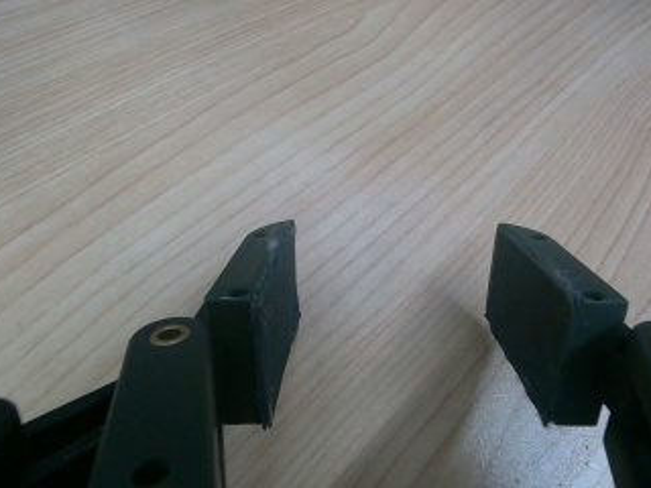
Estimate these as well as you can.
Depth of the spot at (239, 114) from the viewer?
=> About 14 centimeters
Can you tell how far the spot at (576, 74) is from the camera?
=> About 16 centimeters
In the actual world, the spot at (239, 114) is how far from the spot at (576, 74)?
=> About 12 centimeters
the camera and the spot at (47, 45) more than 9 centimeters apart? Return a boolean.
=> True
